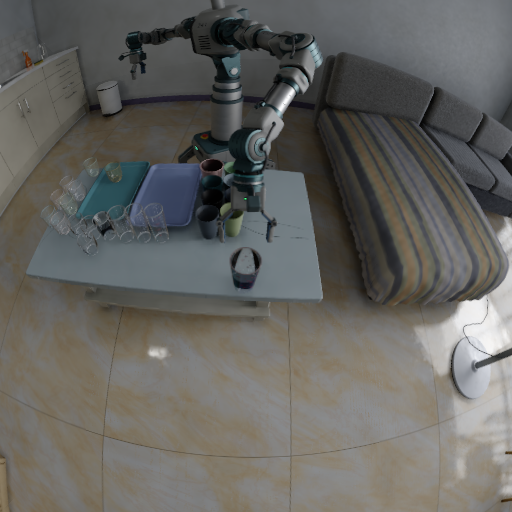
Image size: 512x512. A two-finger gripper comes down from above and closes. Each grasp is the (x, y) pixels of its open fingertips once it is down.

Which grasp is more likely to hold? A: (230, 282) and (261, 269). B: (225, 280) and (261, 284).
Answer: A

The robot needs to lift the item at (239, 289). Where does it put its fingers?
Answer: [[227, 271], [260, 281]]

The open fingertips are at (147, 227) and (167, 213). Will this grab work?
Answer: Yes

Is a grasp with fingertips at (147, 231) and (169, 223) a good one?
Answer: No

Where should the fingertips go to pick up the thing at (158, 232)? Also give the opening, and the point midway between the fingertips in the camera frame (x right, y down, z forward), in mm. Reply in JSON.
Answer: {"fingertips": [[143, 227], [171, 216]], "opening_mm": 89, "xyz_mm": [-289, -99, 693]}

